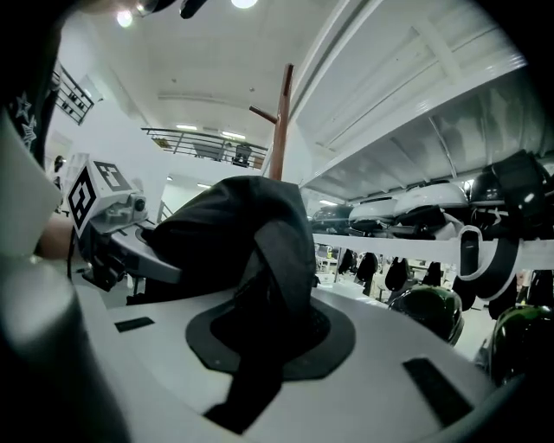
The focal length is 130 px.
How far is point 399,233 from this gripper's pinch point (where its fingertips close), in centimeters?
40.6

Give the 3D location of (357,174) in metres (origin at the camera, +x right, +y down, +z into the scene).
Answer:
(0.495, -0.272, 0.718)

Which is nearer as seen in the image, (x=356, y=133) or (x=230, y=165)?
(x=356, y=133)

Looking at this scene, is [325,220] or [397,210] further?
[325,220]

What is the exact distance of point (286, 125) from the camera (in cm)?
30.5

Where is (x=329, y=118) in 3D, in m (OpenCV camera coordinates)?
(0.662, -1.265, 1.370)

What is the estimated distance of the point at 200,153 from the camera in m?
3.472

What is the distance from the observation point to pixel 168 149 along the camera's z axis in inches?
128.36

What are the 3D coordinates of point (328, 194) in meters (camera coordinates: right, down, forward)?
(0.487, -0.227, 1.189)

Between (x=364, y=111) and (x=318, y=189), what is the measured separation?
1.183 meters

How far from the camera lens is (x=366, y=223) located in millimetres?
495

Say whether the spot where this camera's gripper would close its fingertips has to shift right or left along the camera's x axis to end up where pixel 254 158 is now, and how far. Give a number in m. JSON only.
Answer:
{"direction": "left", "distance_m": 0.710}

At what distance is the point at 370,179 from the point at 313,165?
660mm

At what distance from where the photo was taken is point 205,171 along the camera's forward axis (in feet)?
11.835

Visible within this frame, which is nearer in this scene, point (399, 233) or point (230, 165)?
point (399, 233)

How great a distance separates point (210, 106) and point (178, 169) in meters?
2.351

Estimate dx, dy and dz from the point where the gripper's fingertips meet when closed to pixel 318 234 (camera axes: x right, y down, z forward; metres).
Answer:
(0.234, 0.039, 0.586)

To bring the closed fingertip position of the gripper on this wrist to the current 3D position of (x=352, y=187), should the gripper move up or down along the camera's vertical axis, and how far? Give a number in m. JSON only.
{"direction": "up", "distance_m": 0.295}

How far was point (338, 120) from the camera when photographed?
4.463 ft

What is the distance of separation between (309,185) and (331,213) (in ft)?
1.111

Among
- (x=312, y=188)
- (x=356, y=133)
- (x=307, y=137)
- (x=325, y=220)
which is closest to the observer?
(x=325, y=220)

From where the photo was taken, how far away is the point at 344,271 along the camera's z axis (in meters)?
1.117

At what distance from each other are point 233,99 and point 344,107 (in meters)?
3.668

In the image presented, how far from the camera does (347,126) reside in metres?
1.402

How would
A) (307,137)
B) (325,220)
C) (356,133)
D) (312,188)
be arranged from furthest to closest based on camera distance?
(356,133) → (307,137) → (312,188) → (325,220)

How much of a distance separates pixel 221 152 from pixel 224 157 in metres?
0.250

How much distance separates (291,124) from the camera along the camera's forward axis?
1.414 meters
